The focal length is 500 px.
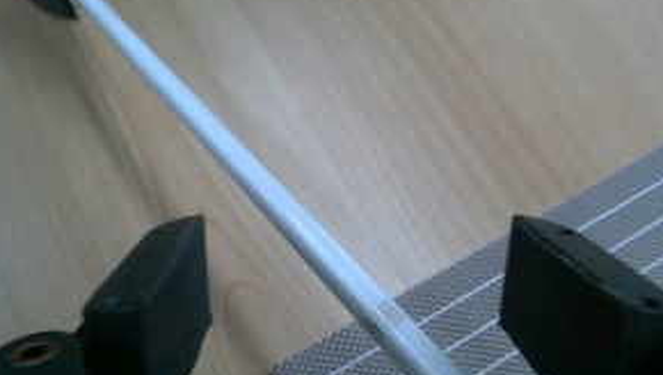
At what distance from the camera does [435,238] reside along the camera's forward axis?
192 mm

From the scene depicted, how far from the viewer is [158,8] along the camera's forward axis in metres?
0.222

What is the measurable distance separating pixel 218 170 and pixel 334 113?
0.176 ft

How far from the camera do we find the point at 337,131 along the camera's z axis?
206 millimetres

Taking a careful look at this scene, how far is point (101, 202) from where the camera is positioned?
0.607ft

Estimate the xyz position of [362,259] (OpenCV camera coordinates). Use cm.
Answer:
(1.1, 2.7, 18.6)

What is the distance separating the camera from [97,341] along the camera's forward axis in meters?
0.067

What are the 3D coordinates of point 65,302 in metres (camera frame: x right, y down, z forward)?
(-0.095, 0.041, 0.170)

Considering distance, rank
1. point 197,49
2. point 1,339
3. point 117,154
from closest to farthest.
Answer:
point 1,339 < point 117,154 < point 197,49

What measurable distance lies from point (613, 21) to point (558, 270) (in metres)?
0.203

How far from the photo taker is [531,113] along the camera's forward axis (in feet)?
0.713

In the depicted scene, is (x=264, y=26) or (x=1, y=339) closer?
(x=1, y=339)

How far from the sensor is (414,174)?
0.201 metres

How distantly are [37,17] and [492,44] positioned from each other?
0.200m

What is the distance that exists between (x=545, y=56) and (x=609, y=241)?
87 millimetres

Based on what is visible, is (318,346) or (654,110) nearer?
(318,346)

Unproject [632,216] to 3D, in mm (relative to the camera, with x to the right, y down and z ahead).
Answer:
(120, 12, 203)

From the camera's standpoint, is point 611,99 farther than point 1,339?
Yes

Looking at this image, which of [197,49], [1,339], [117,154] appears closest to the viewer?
[1,339]

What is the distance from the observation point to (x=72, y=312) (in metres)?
0.169

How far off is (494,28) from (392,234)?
0.111m

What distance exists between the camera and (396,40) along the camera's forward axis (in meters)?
0.226
